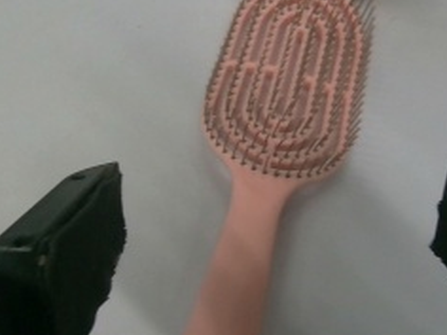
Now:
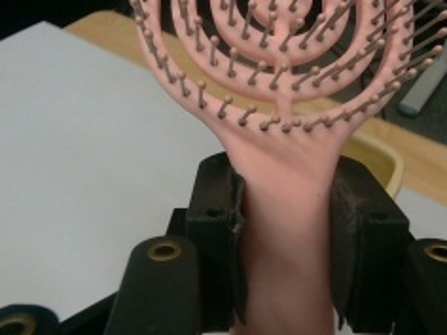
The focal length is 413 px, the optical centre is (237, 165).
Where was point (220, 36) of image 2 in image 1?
moved
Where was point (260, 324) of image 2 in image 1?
moved
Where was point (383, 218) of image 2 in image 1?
on the gripper
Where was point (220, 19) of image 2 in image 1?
moved
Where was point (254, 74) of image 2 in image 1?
moved
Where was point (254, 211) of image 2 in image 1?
moved
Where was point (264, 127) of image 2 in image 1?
moved
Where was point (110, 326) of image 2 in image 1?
on the gripper
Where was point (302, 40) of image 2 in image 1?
moved
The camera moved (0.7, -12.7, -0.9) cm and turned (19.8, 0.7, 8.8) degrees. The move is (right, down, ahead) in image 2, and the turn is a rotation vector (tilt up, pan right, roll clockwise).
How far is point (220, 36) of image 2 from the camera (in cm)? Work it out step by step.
Same point in image 1: it moved, so can't triangulate
Estimated depth ≈ 8.8 cm
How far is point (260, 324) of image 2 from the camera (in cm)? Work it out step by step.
Same point in image 1: it moved, so can't triangulate
Estimated depth ≈ 8.2 cm
